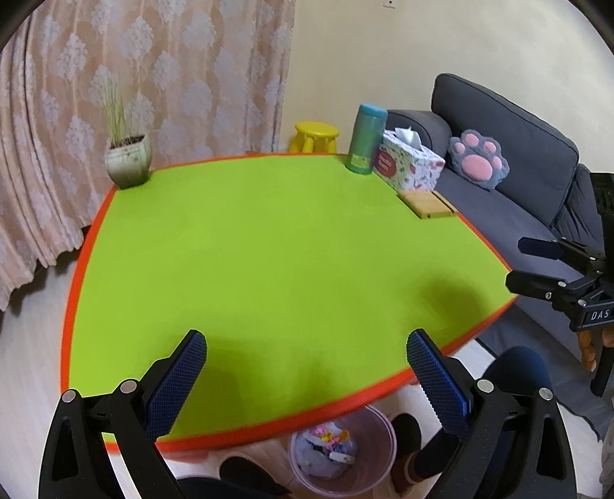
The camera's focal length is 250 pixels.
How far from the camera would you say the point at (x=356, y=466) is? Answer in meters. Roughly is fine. ~0.41 meters
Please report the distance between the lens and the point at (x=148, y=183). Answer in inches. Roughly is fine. ~16 inches
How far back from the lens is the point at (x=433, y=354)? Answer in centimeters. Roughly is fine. ~8 centimeters
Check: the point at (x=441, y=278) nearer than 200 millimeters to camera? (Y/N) N
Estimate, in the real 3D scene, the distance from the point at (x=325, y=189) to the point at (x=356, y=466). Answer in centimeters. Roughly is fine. ~63 centimeters
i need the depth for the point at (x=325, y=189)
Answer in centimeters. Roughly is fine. ~46 centimeters
